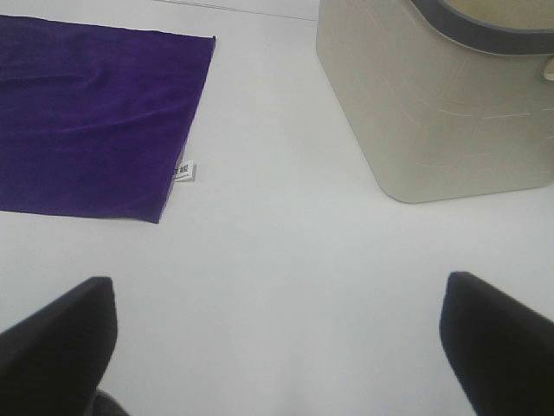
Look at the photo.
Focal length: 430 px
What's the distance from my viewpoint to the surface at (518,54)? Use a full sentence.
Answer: The distance between the lens and the surface at (518,54) is 29.0 centimeters.
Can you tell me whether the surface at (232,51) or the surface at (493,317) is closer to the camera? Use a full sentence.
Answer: From the camera's viewpoint, the closer of the surface at (232,51) and the surface at (493,317) is the surface at (493,317).
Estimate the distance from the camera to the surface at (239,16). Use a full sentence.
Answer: In camera coordinates, the surface at (239,16) has a depth of 63.9 centimeters.
